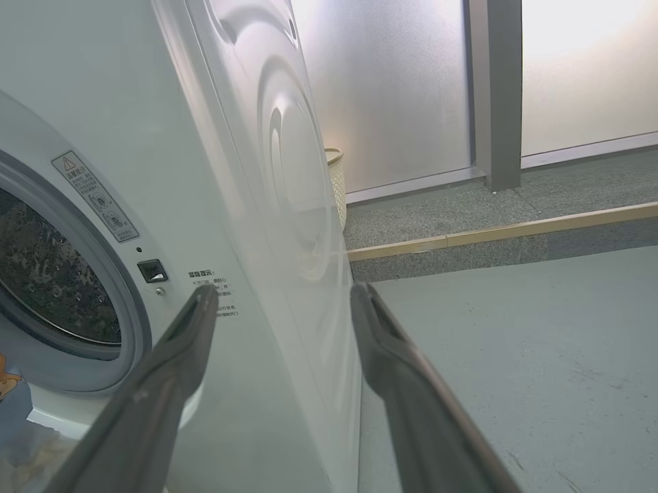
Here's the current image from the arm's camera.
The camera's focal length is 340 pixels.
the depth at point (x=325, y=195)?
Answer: 57.1 centimeters
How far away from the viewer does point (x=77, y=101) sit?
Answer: 19.5 centimeters
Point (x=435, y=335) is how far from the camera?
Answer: 81.5 centimeters
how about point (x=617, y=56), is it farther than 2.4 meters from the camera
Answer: No
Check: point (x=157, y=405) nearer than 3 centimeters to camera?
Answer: No
